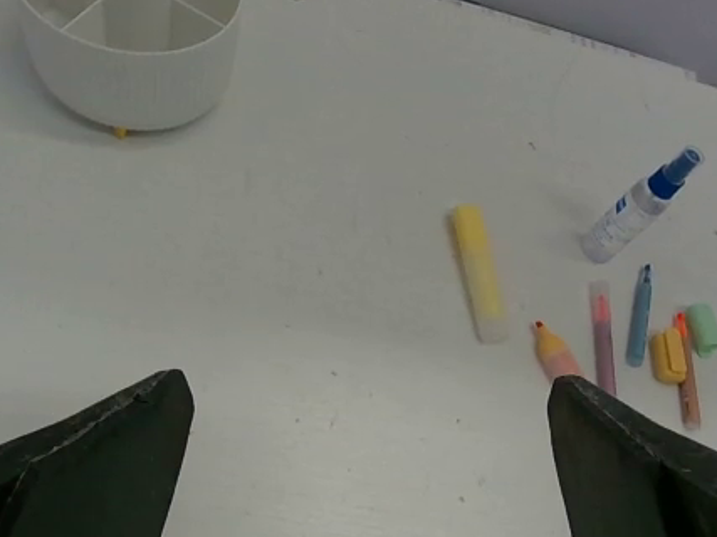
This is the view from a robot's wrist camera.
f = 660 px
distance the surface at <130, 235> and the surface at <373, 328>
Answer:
18.4 cm
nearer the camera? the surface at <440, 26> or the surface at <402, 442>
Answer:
The surface at <402, 442>
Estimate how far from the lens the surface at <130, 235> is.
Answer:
47.3 cm
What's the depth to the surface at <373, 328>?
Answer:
48.4 cm
